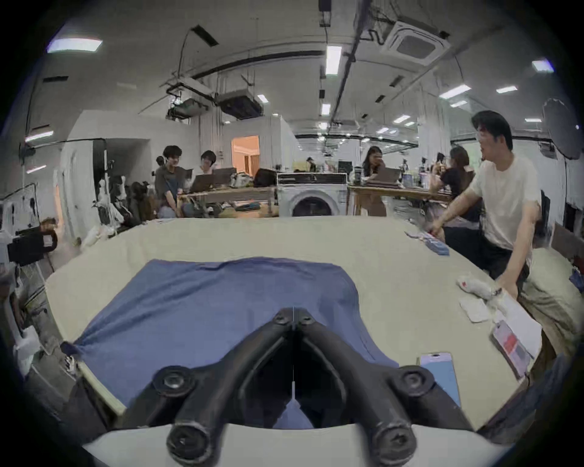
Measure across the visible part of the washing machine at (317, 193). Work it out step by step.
Real span ≈ 58.8 cm
Opposite edges: (277, 194), (346, 193)
Apparent span = √((346 − 277)² + (194 − 193)²) = 69 px
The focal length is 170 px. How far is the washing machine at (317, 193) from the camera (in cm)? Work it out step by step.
Depth = focal length × real span / apparent span = 170 × 58.8 / 69 = 144.9 cm
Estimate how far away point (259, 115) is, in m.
5.467
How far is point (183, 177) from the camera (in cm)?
174.2
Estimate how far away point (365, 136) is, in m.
6.982
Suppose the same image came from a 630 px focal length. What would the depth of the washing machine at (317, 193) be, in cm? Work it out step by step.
Depth = focal length × real span / apparent span = 630 × 58.8 / 69 = 536.9 cm
